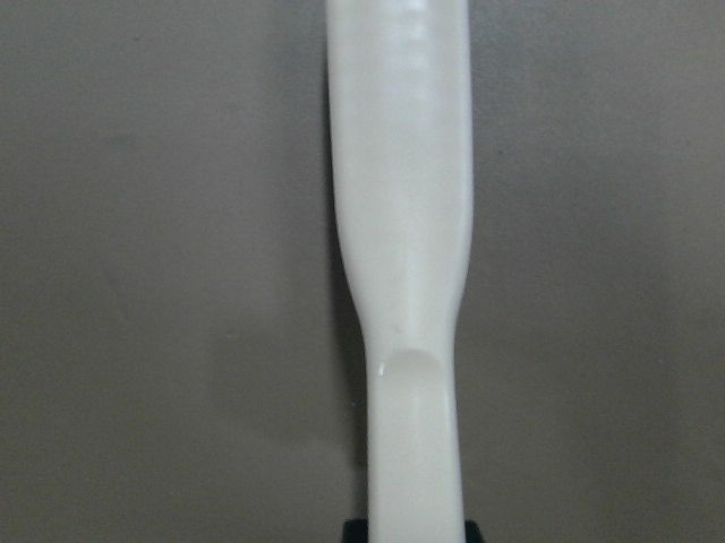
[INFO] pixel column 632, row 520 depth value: 0.20m.
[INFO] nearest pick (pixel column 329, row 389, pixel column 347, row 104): Pixel column 347, row 104.
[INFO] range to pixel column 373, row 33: 0.16m.
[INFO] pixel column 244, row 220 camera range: 0.21m.
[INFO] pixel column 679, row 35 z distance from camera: 0.20m.
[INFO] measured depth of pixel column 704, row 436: 0.20m.
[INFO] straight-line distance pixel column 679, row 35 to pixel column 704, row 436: 0.15m.
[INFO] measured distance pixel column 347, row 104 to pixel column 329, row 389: 0.11m.
